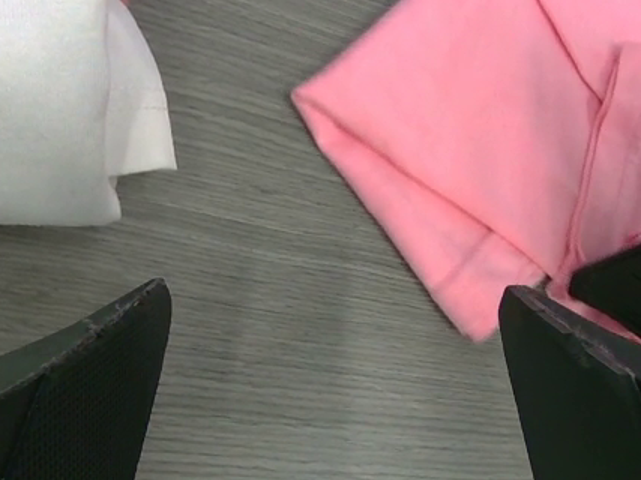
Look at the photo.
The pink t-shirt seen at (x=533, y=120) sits 28.2 centimeters from the camera.
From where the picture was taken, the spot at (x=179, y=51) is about 23.4 centimeters away.
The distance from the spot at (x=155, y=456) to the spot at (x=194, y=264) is 6.7 centimeters.
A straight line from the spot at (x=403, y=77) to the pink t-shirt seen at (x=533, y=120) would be 7.4 centimeters long.
